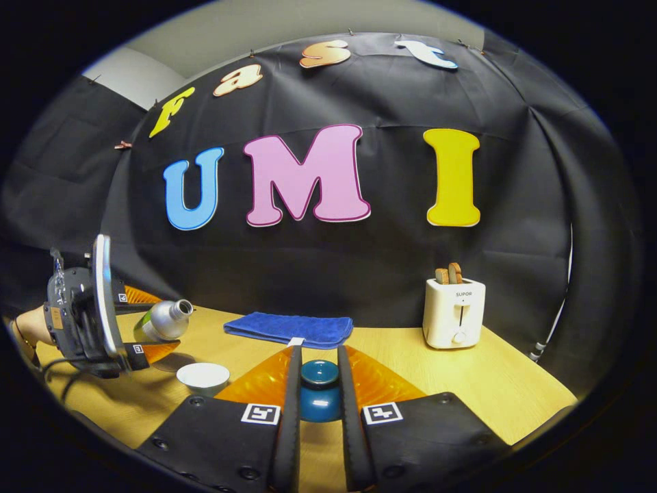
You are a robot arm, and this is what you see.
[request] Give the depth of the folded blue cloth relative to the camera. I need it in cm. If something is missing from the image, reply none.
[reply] about 60.0 cm
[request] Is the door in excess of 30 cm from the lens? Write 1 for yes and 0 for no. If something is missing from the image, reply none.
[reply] none
